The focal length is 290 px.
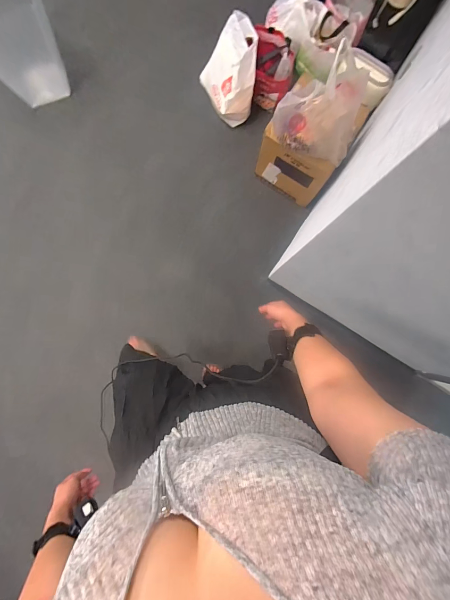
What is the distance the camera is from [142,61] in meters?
1.621

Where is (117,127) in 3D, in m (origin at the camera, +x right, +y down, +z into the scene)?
(-0.570, -0.918, 1.568)

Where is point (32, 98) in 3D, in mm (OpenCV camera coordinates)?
(-914, -957, 1402)

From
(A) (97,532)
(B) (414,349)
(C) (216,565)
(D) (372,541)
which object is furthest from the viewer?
(B) (414,349)

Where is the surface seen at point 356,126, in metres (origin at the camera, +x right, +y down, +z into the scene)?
(0.504, -0.663, 1.129)

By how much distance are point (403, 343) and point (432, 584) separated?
3.782 ft

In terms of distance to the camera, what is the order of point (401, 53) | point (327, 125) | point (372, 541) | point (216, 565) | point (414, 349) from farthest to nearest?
point (401, 53) > point (414, 349) > point (327, 125) > point (216, 565) > point (372, 541)

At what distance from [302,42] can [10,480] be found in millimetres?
2429

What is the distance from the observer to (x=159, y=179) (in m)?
1.500

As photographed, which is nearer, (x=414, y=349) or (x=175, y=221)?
(x=414, y=349)

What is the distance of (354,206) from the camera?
559 mm

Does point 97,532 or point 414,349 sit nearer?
point 97,532

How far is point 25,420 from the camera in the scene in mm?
1419

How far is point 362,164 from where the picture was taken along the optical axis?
1.076m

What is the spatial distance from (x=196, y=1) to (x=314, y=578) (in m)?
2.197

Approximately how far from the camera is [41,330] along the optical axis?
4.825ft

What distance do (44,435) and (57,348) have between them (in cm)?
41.3

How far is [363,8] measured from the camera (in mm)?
1314

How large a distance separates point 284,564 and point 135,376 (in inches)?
25.35

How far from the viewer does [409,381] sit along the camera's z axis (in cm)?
128.5

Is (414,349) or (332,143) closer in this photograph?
(332,143)

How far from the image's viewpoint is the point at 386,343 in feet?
3.959

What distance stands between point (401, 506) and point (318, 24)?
1.807 m
